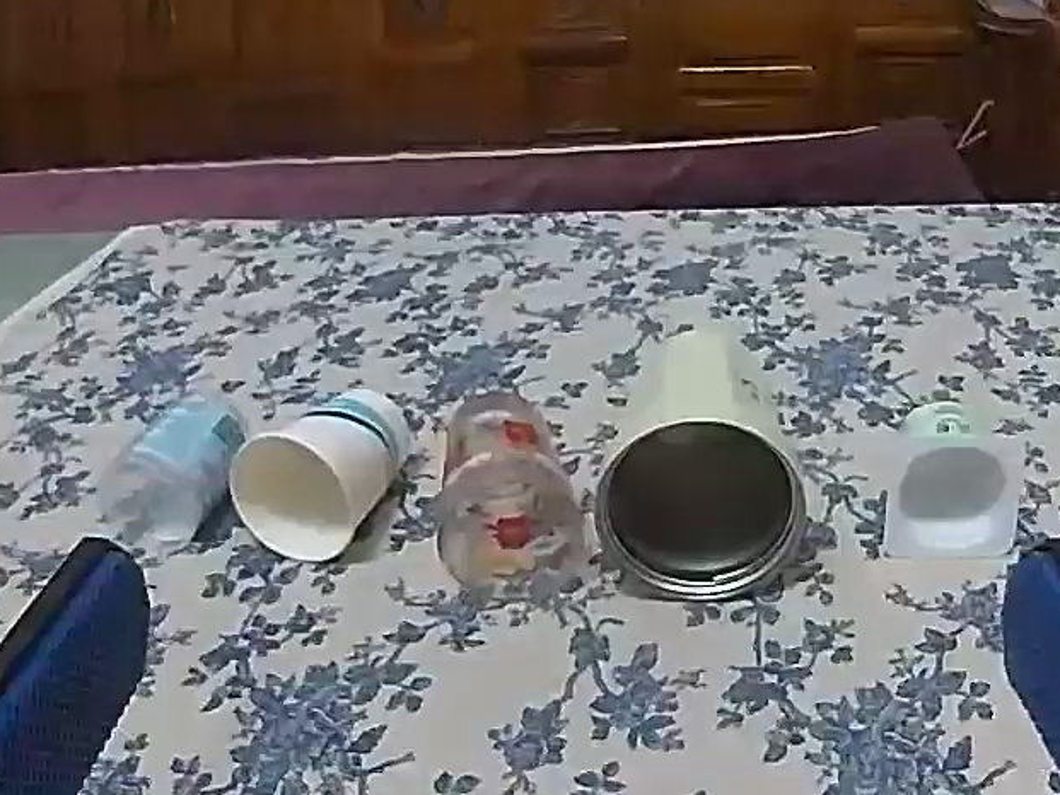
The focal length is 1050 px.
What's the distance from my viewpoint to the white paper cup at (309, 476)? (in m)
0.488 metres
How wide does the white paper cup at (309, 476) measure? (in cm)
6.3 centimetres
